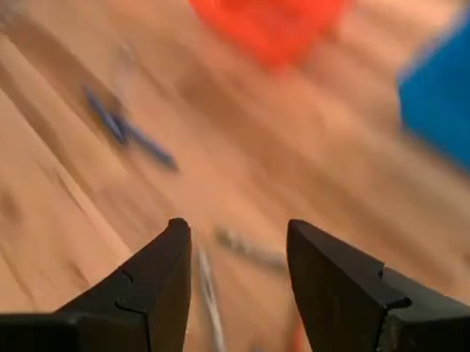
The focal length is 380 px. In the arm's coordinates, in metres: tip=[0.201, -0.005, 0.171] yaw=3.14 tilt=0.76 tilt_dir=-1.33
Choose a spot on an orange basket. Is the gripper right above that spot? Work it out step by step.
Orange basket: pixel (269, 1)
Spot straight below the gripper: (280, 285)
Offset right in the image ≈ 0.008 m (as if seen from straight overhead; perspective puts the point's pixel left of the landing spot)
Offset up in the image ≈ 0.289 m
Image right, in the arm's axes = (cos(yaw), sin(yaw)) = (cos(3.14), sin(3.14)) = (-1.000, 0.002)
Image up, in the arm's axes = (-sin(yaw), cos(yaw)) = (-0.002, -1.000)
Move = offset right × image right + offset up × image up = 0.008 × (-1.000, 0.002) + 0.289 × (-0.002, -1.000) = (-0.009, -0.289) m
Goal = tip + move = (0.201, -0.005) + (-0.009, -0.289) = (0.192, -0.294) m
Distance to move = √((-0.009)² + (-0.289)²) = 0.289 m
Lined up (within 0.02 m)? 0.289 ≥ 0.02, so no
